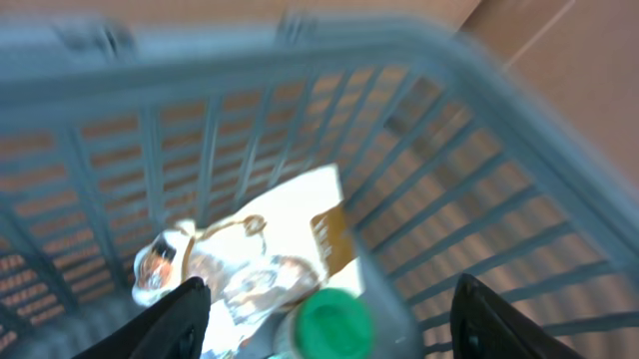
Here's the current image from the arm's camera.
**For alignment with the green round cap, what lateral step should the arm take?**
Right by 1.2 cm

**In the photo, does the grey basket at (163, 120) appear to the left of the hand? Reply YES or NO.**
YES

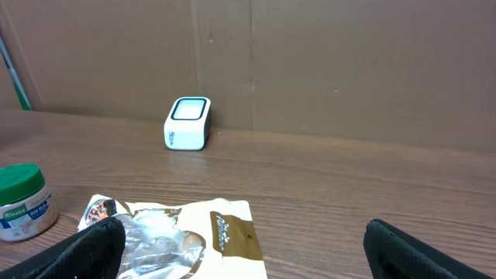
**For alignment with the green round cap, what lateral step should the arm take?**
Left by 29.0 cm

**In the photo, does the green-lidded jar appear to the left of the hand? Reply YES or NO.**
YES

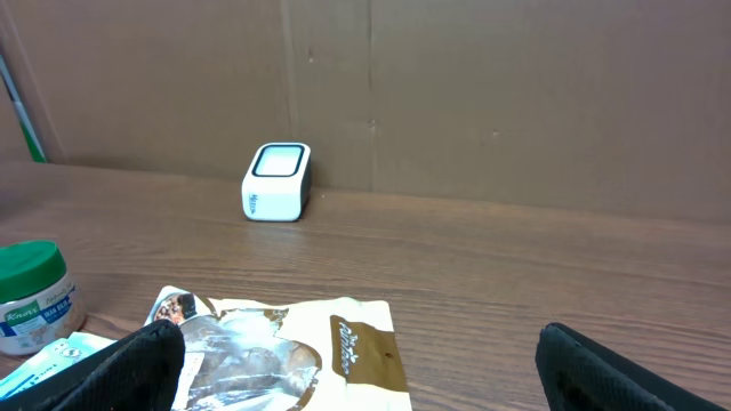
**For alignment with the green round cap, what lateral step should the arm take?**
Left by 29.0 cm

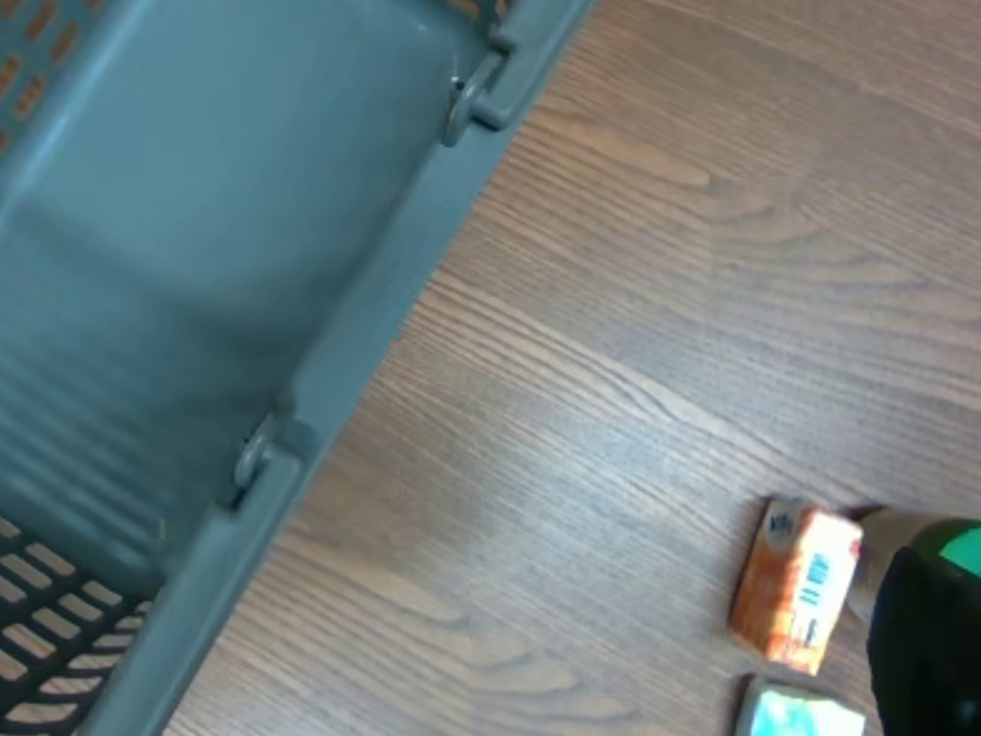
**For alignment with the basket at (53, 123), what lateral step should the arm take?**
Left by 19.5 cm

